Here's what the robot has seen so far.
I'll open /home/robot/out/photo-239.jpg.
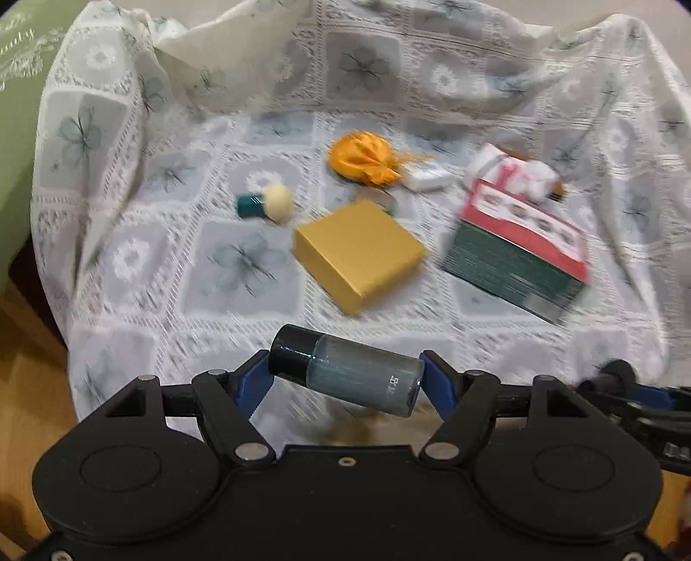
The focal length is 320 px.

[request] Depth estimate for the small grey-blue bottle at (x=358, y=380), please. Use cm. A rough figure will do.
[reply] approx. 13 centimetres
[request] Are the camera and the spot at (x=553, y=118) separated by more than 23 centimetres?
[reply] yes
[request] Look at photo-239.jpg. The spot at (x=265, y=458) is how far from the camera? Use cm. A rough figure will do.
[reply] approx. 6 centimetres
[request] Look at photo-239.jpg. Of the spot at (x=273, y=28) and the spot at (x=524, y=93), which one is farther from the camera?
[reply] the spot at (x=524, y=93)
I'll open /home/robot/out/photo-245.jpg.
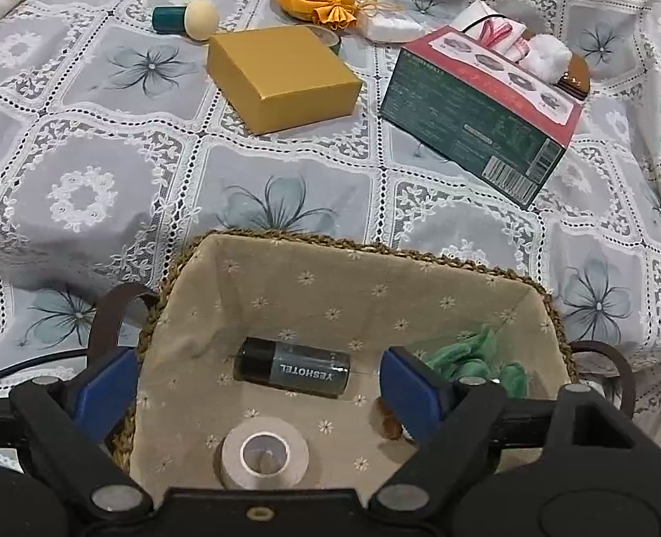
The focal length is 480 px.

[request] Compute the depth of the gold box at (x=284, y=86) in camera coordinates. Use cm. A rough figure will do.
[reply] approx. 31 centimetres
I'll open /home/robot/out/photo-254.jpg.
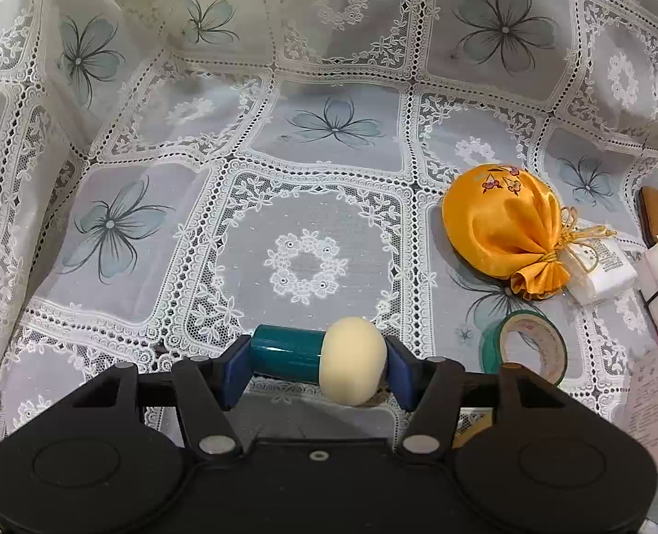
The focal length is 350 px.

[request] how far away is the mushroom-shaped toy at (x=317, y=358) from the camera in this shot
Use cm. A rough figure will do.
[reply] approx. 13 centimetres
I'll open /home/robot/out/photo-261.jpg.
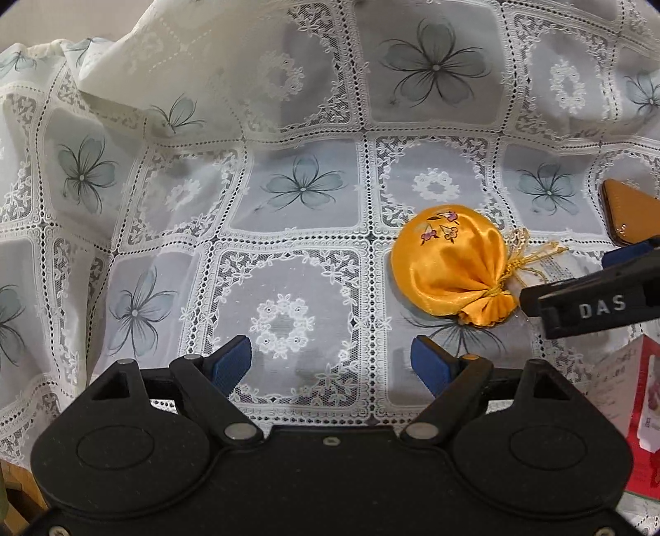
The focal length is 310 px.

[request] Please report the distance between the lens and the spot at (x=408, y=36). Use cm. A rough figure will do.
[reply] approx. 16 centimetres
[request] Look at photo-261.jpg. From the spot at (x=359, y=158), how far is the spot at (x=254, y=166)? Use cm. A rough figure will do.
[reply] approx. 10 centimetres
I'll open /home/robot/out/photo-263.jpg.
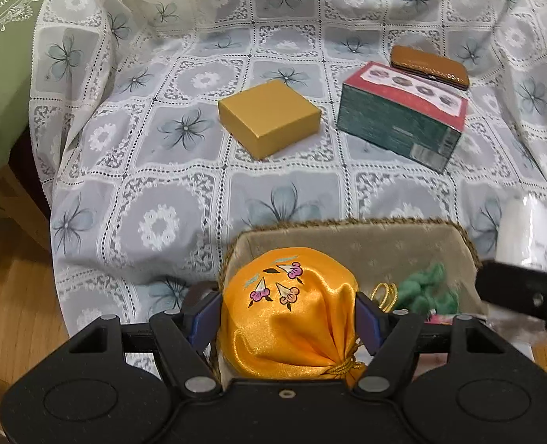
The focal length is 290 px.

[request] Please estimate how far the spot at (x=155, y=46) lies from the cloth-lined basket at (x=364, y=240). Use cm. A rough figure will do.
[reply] approx. 54 centimetres
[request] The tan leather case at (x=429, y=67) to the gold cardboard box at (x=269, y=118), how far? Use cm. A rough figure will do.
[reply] approx. 35 centimetres
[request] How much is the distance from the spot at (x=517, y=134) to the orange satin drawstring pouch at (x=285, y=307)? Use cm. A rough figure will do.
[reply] approx. 47 centimetres
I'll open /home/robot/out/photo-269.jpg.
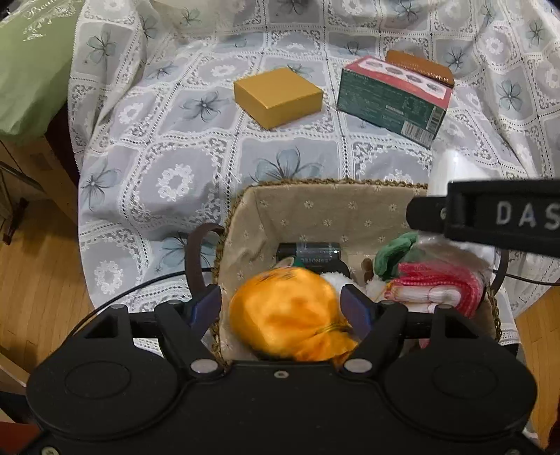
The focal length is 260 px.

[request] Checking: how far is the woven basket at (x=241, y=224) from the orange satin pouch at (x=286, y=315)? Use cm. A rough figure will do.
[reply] approx. 13 centimetres
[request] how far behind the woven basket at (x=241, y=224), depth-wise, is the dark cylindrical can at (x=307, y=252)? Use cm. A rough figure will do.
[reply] approx. 4 centimetres
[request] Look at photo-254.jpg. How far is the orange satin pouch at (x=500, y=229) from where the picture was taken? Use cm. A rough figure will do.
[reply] approx. 17 centimetres
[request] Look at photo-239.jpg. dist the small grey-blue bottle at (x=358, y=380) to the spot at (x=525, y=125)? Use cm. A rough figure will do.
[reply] approx. 52 centimetres
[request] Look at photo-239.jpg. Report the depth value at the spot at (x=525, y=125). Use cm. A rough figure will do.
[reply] approx. 43 centimetres
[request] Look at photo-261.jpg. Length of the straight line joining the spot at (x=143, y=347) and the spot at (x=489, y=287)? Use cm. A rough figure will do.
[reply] approx. 24 centimetres
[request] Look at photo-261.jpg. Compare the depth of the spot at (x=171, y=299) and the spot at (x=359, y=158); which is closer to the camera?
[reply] the spot at (x=171, y=299)
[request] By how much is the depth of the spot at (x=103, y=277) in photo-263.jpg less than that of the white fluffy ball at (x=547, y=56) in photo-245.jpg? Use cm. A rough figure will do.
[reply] 15 centimetres
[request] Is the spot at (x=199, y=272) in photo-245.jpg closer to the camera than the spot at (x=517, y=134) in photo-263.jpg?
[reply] yes
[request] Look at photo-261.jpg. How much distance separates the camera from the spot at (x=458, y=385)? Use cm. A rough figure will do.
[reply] approx. 8 centimetres
